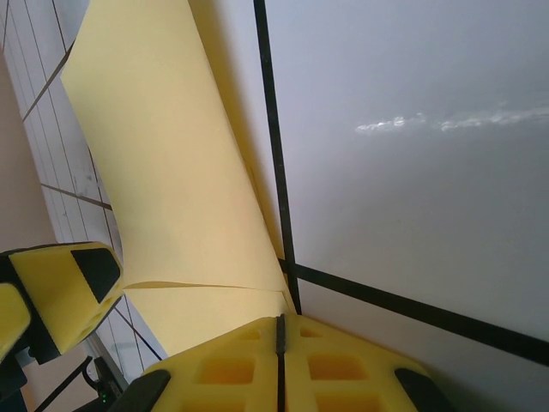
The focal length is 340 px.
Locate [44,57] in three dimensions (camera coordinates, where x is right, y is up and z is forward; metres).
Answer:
(-0.189, 0.126, 0.276)

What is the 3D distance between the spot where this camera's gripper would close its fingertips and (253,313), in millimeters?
16

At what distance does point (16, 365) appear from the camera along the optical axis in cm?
17.0

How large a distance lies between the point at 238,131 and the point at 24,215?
2.068 ft

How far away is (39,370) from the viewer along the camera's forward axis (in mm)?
614

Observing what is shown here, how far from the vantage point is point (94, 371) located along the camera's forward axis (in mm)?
481

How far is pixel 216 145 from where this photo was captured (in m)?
0.10

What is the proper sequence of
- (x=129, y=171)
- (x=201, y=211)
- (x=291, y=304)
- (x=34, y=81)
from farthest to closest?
(x=34, y=81) → (x=129, y=171) → (x=201, y=211) → (x=291, y=304)

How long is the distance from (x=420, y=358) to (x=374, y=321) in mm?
11

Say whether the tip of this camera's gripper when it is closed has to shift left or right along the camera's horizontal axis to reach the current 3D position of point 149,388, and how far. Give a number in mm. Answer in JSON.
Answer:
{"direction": "left", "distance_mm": 24}

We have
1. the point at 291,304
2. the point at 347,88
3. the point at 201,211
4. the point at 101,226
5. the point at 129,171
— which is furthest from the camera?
the point at 101,226

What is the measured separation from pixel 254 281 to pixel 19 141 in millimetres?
625

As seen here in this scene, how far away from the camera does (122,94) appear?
0.15 metres

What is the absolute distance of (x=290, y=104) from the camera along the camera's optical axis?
0.07 meters

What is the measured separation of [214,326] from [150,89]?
0.09 meters

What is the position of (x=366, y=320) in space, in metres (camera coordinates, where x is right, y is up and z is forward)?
(0.020, -0.024, 0.074)

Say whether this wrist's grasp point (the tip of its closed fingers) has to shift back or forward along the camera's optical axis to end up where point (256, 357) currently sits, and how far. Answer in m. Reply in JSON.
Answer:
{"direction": "back", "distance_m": 0.024}

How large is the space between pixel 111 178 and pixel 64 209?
0.27 meters

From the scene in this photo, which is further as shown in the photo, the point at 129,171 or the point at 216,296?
the point at 129,171

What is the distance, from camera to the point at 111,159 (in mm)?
180

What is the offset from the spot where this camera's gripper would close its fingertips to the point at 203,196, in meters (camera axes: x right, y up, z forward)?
(-0.025, 0.039, 0.019)

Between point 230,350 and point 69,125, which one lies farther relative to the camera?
point 69,125

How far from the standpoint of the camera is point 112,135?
16.9cm

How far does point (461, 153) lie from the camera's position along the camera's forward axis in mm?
51

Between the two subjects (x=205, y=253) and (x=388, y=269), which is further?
(x=205, y=253)

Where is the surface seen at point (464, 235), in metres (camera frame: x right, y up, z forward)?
(0.030, -0.004, 0.053)

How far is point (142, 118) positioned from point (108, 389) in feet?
1.37
